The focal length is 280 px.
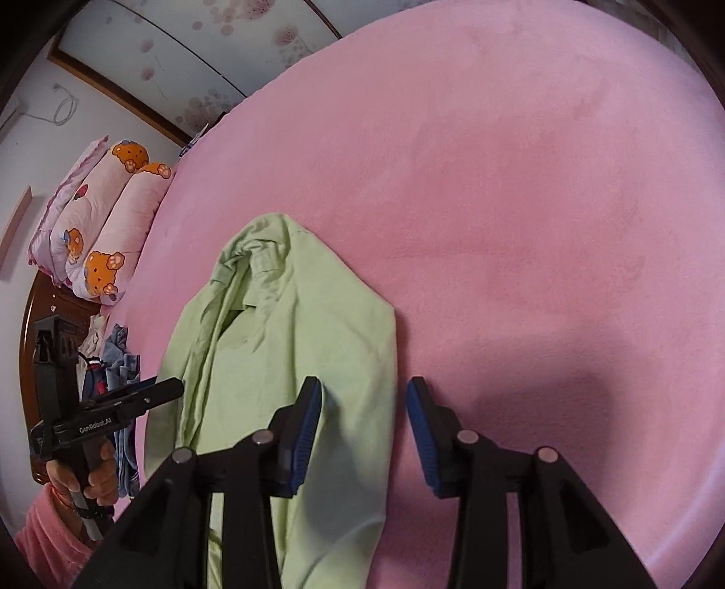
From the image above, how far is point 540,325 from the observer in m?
0.107

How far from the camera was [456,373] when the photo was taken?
0.397 feet

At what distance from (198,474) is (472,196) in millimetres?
187

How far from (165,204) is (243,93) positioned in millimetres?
1043

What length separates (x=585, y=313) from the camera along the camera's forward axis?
0.096 metres

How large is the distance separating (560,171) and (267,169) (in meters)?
0.337

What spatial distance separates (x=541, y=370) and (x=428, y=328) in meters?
0.060

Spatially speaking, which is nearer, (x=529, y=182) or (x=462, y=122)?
(x=529, y=182)

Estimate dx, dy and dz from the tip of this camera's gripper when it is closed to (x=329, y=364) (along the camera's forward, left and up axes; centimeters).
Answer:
(0.6, 1.9, 0.9)

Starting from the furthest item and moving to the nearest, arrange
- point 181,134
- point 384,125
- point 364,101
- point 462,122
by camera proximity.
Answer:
point 181,134
point 364,101
point 384,125
point 462,122

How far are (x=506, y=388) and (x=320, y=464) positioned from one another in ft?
0.299

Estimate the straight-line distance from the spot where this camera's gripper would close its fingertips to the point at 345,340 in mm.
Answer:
25

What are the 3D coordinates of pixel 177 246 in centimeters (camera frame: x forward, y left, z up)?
(44.4, 36.5, 12.4)

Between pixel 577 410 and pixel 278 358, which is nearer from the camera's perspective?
pixel 577 410

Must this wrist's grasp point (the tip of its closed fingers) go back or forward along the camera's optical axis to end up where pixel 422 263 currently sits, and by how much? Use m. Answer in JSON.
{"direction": "forward", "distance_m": 0.022}

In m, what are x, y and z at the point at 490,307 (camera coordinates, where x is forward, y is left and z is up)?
(0.123, -0.060, 0.001)

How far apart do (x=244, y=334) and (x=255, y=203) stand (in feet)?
0.630

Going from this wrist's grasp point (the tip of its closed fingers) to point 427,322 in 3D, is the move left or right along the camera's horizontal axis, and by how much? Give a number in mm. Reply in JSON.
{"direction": "right", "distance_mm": 31}

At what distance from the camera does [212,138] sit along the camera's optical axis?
2.333 feet

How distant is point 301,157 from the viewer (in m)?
0.283

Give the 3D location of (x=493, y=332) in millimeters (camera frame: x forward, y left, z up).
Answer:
(118, -60, -10)

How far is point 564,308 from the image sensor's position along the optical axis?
10.3 centimetres

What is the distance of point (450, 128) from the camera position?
0.585 feet

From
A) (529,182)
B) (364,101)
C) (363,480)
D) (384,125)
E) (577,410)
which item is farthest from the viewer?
(364,101)

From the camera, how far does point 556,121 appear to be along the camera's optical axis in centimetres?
12.8

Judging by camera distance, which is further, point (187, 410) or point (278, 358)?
point (187, 410)

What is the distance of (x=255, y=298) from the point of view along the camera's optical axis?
0.185 meters
